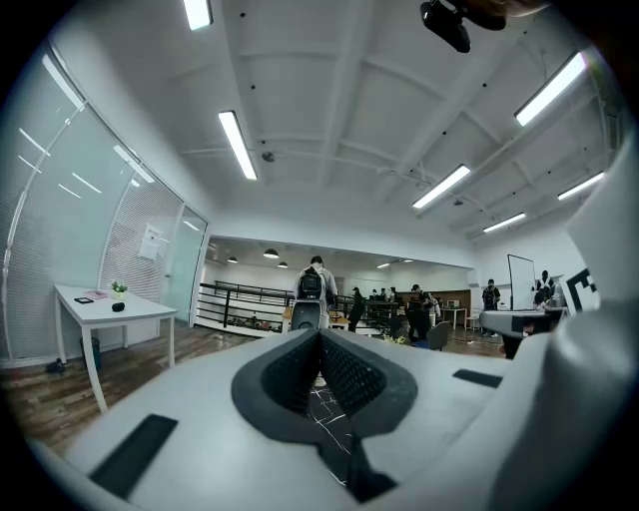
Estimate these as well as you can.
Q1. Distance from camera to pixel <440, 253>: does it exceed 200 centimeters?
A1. yes

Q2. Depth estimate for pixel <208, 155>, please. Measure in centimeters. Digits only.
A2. 222.4

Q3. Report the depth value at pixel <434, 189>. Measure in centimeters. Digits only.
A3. 199.9

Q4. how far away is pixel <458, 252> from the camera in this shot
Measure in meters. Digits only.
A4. 3.907

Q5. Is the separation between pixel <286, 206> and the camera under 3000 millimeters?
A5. no

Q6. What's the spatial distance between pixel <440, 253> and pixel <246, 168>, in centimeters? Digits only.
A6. 528.1

